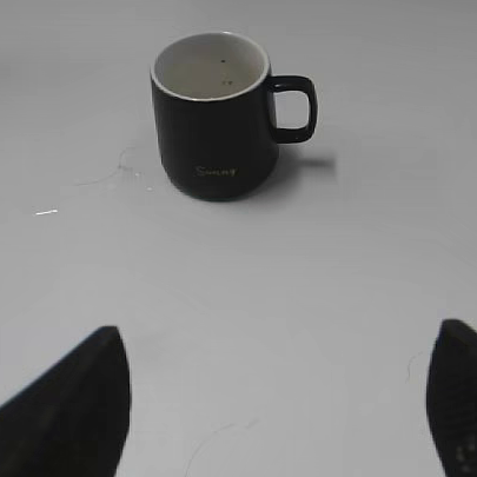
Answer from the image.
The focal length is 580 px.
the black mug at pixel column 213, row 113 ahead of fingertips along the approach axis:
27.2 cm
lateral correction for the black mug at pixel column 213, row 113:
left
